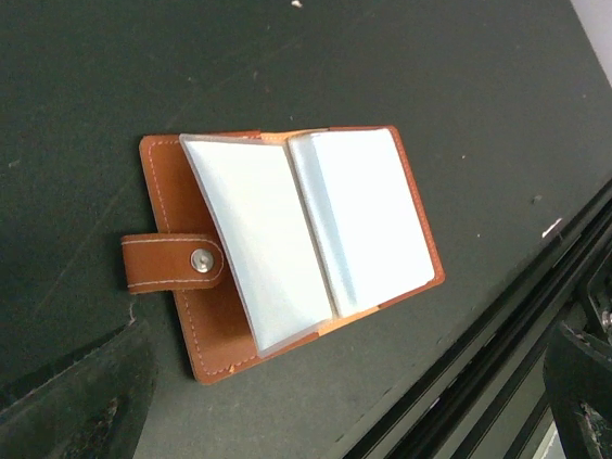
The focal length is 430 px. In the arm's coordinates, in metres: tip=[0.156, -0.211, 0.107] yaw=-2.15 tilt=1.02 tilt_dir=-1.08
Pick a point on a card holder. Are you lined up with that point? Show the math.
Card holder: at (160, 264)
Going straight down, the gripper lands at: (204, 360)
Error right in the picture ≈ -0.024 m
Error up in the picture ≈ 0.032 m
Picture right, in the arm's axes = (cos(yaw), sin(yaw)) = (cos(-2.15), sin(-2.15)) = (-0.547, -0.837)
Picture up, in the arm's axes = (-sin(yaw), cos(yaw)) = (0.837, -0.547)
Move = error right * picture right + error up * picture up = -0.024 * (-0.547, -0.837) + 0.032 * (0.837, -0.547) = (0.040, 0.003) m
Target = tip + move = (0.156, -0.211) + (0.040, 0.003) = (0.196, -0.208) m
Distance to move = sqrt(0.040^2 + 0.003^2) = 0.040 m
Lined up (within 0.02 m)? 0.040 >= 0.02, so no
